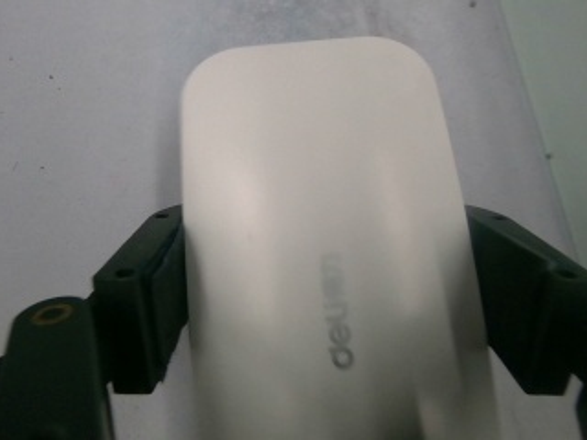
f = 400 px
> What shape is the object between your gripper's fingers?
rectangular with rounded corners
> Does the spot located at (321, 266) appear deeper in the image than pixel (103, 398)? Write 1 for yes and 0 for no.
1
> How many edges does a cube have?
twelve
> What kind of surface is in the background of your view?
a plain, light grey surface with small dark specks
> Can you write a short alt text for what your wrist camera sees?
A smooth, pale object with grey lettering sits between the black fingers of a gripper.
